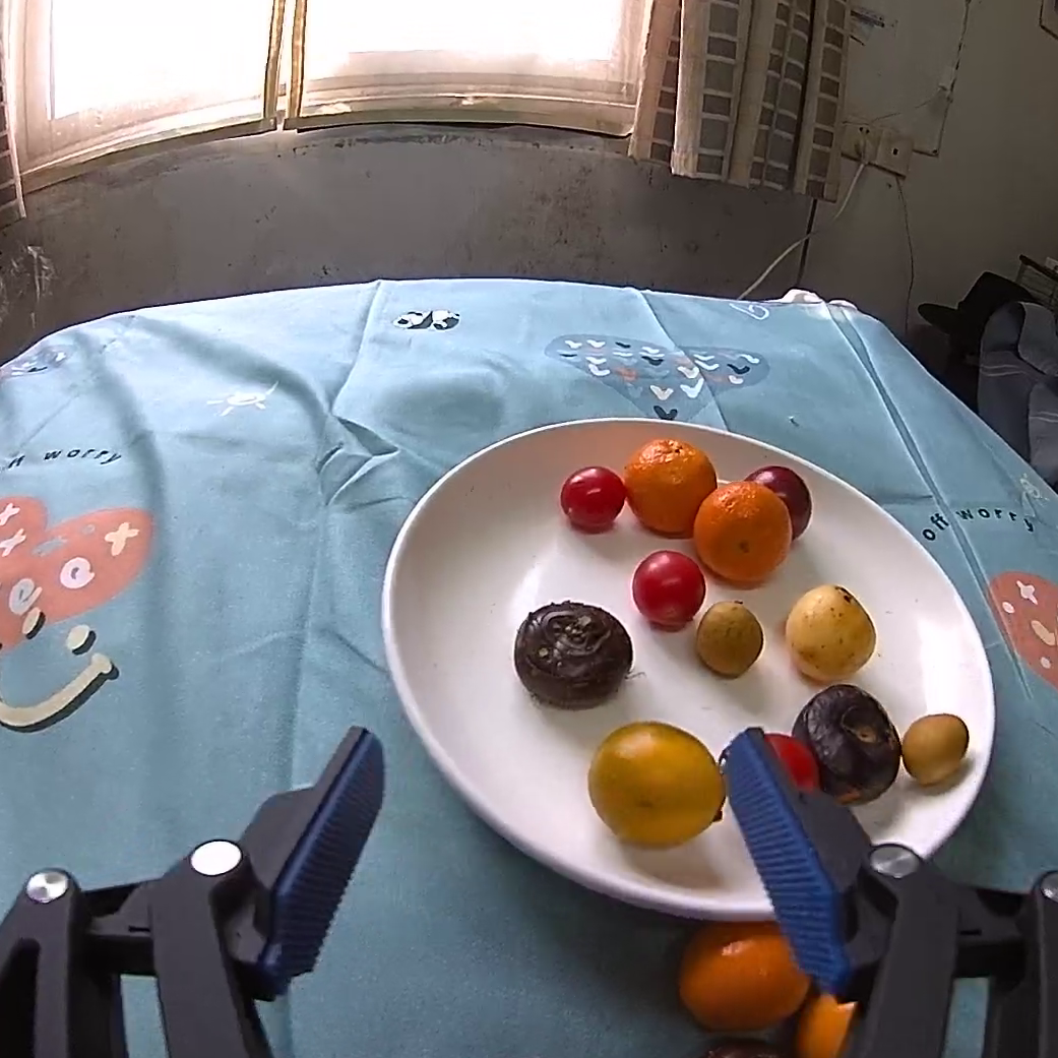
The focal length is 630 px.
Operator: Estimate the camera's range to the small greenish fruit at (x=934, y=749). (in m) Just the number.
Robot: 0.189
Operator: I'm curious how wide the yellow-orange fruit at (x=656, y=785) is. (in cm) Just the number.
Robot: 3.8
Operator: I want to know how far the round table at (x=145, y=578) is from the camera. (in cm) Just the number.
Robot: 23.7
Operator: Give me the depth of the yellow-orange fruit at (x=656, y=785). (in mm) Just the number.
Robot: 171
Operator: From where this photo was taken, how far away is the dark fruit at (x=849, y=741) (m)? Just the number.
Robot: 0.194
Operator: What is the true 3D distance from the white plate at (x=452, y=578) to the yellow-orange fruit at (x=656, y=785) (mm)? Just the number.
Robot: 121
